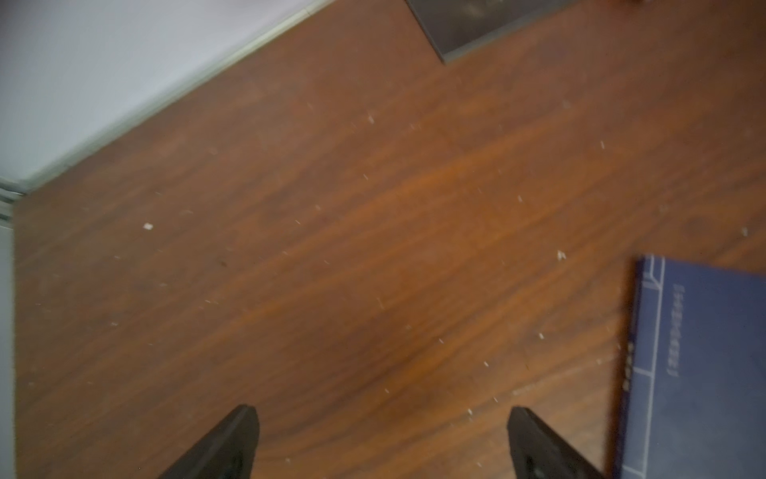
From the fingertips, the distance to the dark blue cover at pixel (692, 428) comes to 18.2 centimeters.
